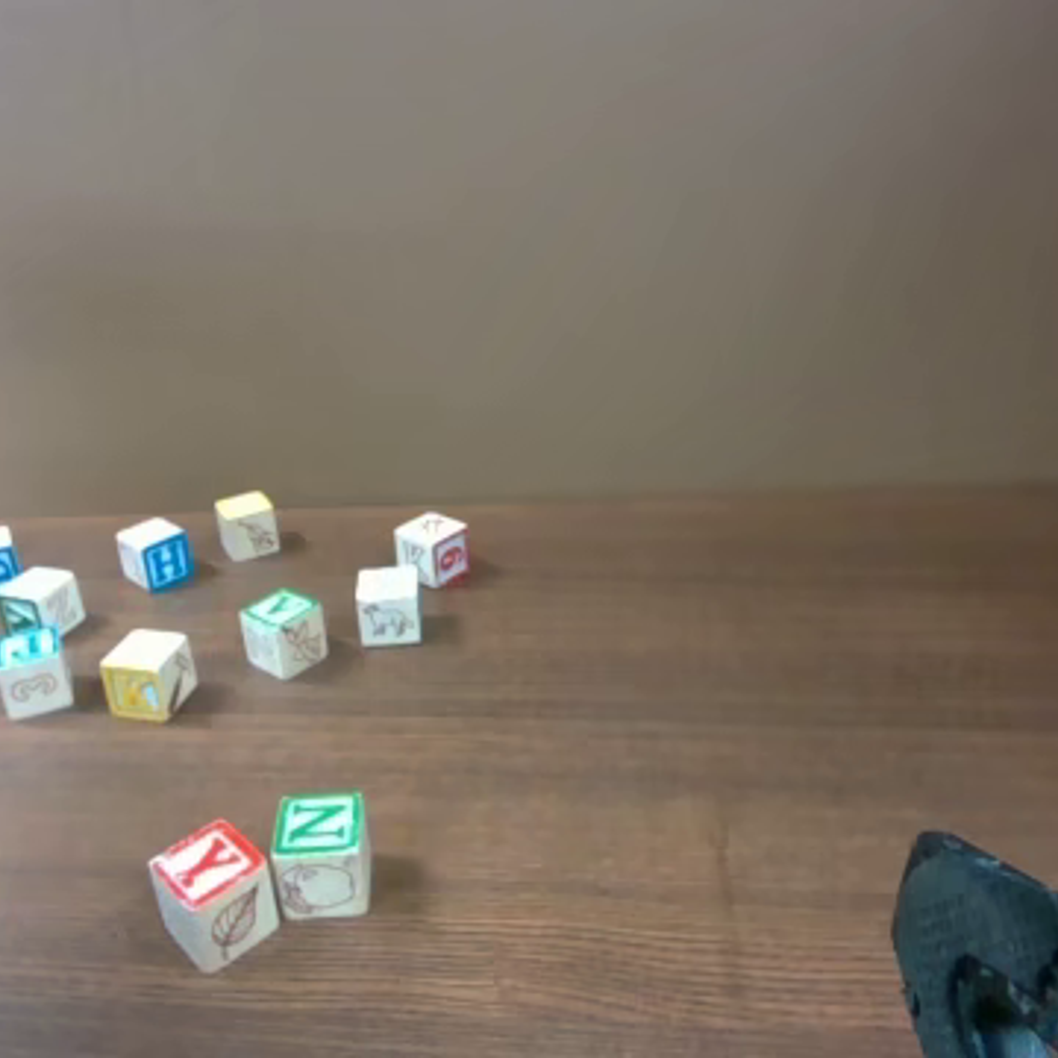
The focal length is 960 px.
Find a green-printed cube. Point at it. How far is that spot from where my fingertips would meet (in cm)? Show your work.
Where the fingertips would meet: at (435, 878), depth ≈ 9.5 cm
Green-printed cube: at (318, 850), depth ≈ 32.1 cm
Ahead = object depth - fingertip depth = 32.1 - 9.5 = 22.6 cm
Right of the fingertips ≈ -4.0 cm
Down from the fingertips ≈ 7.4 cm
Total distance = √(ahead² + right² + down²) = √(22.6² + (-4.0)² + 7.4²) = 24.1 cm
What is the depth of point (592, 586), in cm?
52.7
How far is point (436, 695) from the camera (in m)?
0.447
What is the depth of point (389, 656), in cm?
47.9
